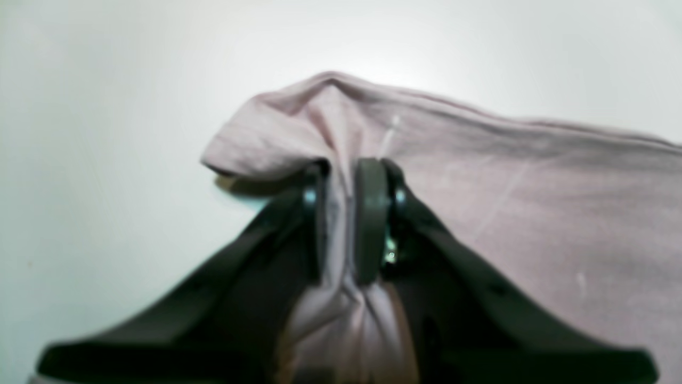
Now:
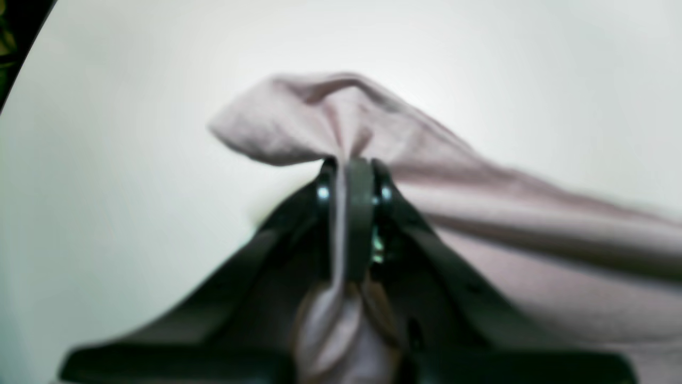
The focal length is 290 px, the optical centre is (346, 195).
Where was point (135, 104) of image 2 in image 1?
[61, 59]
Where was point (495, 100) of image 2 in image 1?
[579, 74]
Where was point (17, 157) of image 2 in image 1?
out of view
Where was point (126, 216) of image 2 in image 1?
[54, 222]
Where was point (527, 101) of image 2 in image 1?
[624, 79]
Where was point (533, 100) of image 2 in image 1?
[633, 77]
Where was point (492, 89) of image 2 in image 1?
[575, 57]
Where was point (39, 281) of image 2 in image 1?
out of view
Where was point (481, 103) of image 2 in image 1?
[560, 78]
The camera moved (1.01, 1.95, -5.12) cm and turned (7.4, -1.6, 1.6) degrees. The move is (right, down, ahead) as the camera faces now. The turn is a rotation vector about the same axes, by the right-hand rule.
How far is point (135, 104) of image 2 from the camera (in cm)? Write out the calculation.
In image 1: (61, 59)
Lens distortion: too large to triangulate
Estimated depth ≈ 20.5 cm
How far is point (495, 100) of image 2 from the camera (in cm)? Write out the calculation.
In image 1: (579, 74)
Lens distortion: small
Without the rotation = (579, 74) rotated by (-7.4, 1.6, -1.6) degrees = (579, 107)
Disparity in x = 579 - 495 = 84 px
Pixels from centre = 579 - 346 = 233 px
Depth = (focal length · move right - pixels from centre · move ahead) / disparity = (290 · 1.01 - 233 · (-5.12)) / 84 = (292.9 - (-1192.96)) / 84 = 1485.86 / 84 = 17.7 cm
